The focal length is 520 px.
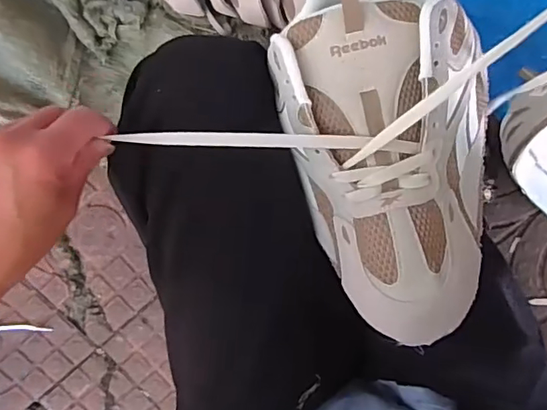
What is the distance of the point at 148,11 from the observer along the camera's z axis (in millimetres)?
651

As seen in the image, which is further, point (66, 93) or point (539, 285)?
point (539, 285)

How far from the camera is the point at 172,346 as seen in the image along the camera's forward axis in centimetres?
40.2

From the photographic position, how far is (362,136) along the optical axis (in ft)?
1.045

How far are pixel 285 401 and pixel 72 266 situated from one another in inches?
19.38

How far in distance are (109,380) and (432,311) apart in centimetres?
64.0

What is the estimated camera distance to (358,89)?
1.031ft

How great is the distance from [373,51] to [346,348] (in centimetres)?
22.7

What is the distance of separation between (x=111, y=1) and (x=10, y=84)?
0.536 ft

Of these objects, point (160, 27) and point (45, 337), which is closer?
point (160, 27)

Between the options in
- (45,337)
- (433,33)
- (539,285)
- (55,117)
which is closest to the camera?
(55,117)

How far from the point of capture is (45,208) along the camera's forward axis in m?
0.269

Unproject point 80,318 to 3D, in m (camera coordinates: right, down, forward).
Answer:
(-0.287, 0.167, 0.788)

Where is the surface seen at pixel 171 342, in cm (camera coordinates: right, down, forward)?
(-7.7, 10.3, 39.9)

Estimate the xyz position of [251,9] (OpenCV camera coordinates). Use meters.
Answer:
(-0.025, -0.231, 0.597)

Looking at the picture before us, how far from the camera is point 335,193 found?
328 mm

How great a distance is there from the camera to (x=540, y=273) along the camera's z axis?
709mm

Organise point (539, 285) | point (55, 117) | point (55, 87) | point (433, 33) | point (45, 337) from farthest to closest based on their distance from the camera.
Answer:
point (45, 337)
point (539, 285)
point (55, 87)
point (433, 33)
point (55, 117)

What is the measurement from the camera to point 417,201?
321 millimetres

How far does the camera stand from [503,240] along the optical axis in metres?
0.706

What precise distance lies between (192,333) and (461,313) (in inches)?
7.11

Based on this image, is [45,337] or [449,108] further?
[45,337]

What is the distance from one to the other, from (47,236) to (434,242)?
22.3 centimetres
